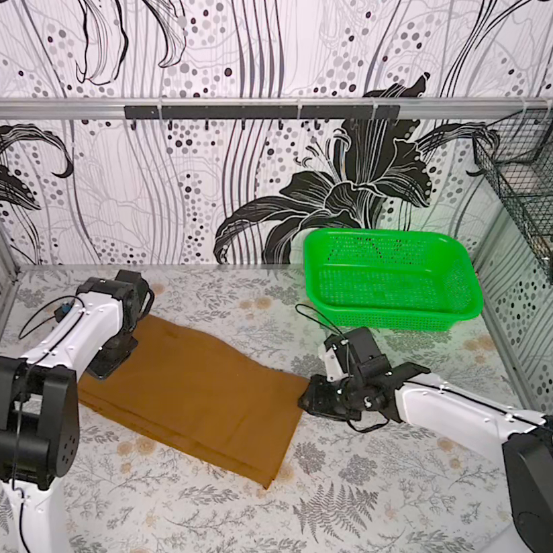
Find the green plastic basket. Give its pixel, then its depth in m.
(359, 279), 1.211 m
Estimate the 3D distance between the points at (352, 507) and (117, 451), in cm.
44.1
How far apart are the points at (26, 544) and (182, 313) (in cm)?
63.5
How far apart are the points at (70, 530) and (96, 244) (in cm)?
66.3
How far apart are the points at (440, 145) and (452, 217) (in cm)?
20.8
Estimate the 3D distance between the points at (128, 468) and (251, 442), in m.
0.233
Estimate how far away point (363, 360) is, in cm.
73.3
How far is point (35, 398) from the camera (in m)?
0.524
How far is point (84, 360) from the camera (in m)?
0.626
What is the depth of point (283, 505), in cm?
86.5
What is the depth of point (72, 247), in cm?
123.0
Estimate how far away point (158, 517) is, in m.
0.855
